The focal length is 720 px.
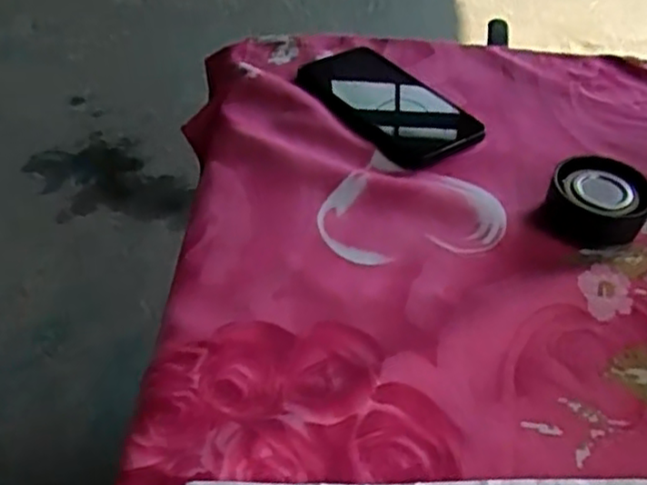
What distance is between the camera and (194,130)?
607 mm

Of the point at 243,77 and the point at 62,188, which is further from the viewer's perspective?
the point at 62,188

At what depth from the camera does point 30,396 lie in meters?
1.06

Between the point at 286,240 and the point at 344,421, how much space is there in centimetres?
14.0

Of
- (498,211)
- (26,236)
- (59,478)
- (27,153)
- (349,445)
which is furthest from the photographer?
(27,153)

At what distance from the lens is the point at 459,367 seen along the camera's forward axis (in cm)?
40.8

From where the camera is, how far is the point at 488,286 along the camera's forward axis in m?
0.45

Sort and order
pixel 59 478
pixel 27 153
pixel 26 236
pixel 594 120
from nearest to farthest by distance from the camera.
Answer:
1. pixel 594 120
2. pixel 59 478
3. pixel 26 236
4. pixel 27 153

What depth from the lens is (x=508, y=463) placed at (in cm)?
37.3

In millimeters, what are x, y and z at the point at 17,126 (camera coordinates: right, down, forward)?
(-591, -224, 1412)

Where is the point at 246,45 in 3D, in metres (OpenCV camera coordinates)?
(-0.069, -0.176, 0.647)

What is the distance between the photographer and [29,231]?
126.2cm

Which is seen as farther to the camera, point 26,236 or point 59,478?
point 26,236

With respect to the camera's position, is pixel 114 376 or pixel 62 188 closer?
pixel 114 376

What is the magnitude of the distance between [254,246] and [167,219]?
870 millimetres

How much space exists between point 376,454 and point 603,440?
123 millimetres

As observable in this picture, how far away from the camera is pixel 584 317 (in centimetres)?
43.8

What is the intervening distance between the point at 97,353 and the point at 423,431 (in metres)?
0.83

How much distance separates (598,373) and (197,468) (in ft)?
0.76

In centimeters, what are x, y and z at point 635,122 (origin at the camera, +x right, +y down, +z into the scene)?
(25.5, -9.8, 58.3)

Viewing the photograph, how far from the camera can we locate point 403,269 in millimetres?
465

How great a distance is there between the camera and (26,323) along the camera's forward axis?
3.784 ft

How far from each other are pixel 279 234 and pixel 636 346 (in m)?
0.23
